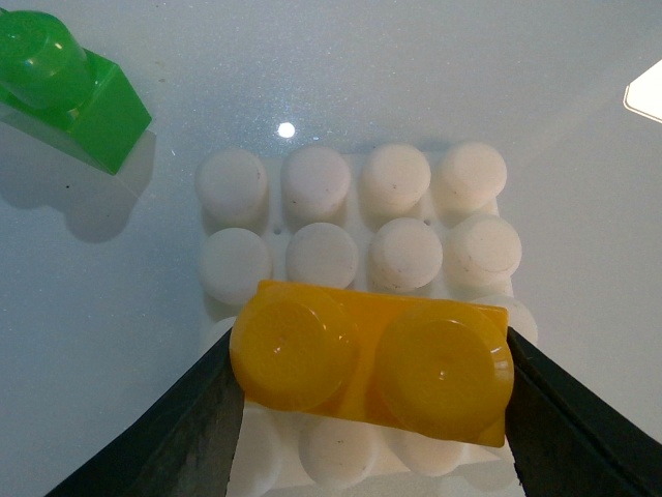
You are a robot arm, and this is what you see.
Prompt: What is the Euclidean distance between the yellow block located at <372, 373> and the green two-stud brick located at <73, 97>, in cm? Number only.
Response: 13.0

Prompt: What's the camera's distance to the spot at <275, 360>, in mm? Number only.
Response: 82

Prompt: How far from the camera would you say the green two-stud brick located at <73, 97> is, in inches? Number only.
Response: 5.3

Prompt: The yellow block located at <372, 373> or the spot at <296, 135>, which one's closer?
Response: yellow block located at <372, 373>

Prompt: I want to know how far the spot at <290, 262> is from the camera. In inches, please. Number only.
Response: 6.0

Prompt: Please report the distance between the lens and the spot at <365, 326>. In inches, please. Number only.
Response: 3.6

